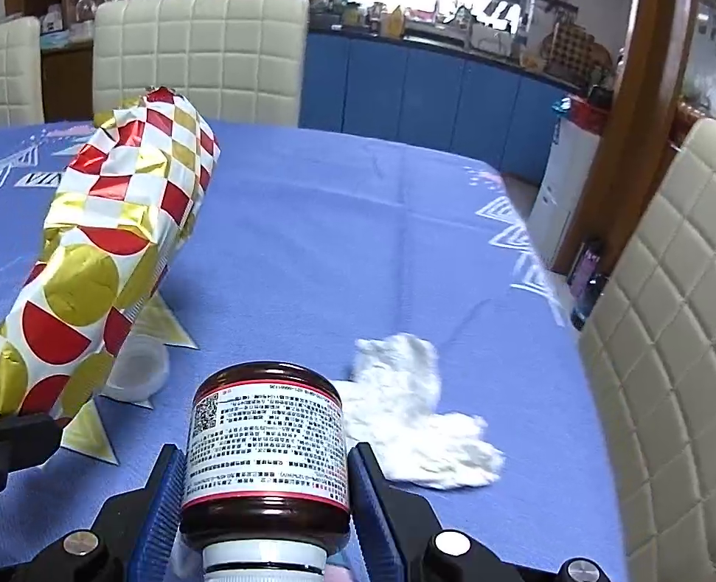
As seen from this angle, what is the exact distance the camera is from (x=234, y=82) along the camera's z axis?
2.302 feet

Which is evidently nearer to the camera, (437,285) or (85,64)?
(437,285)

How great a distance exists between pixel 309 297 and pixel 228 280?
5.5cm

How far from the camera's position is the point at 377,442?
0.18 meters

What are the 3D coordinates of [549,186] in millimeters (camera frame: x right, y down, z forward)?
(940, -518, 2033)

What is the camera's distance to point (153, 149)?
0.480 ft

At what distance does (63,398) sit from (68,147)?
52.1cm

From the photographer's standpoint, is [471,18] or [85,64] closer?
[85,64]

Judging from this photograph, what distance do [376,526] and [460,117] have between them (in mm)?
3134

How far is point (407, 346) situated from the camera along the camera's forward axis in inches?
8.27

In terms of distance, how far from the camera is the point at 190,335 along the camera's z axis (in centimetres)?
24.7

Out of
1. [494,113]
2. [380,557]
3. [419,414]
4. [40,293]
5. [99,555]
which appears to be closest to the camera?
[99,555]

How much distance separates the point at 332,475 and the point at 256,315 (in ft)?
0.59

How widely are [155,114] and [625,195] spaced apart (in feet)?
6.18

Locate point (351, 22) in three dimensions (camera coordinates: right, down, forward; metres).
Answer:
(0.050, -1.954, 2.908)

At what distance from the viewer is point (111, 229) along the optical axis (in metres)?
0.13

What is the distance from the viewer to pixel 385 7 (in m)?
2.88

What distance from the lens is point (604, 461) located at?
0.23 m

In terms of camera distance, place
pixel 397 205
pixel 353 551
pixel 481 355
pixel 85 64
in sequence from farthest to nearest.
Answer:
pixel 85 64
pixel 397 205
pixel 481 355
pixel 353 551

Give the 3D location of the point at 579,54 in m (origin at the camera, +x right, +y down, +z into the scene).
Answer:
(1.726, -1.766, 2.769)

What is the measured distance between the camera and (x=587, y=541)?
0.597 ft

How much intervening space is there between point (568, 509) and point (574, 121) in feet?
6.43
